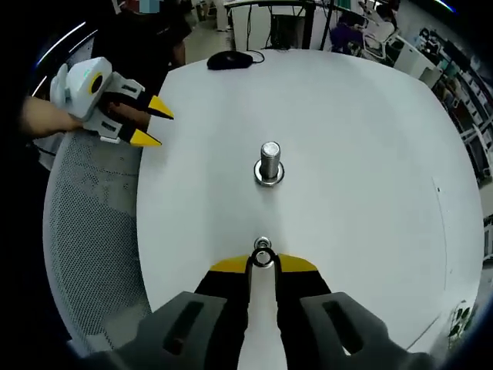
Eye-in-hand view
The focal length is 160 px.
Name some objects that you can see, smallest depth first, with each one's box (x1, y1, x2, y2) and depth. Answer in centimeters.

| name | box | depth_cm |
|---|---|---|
| silver metal bolt | [254, 141, 284, 187] | 18.3 |
| black computer mouse | [207, 51, 253, 70] | 29.3 |

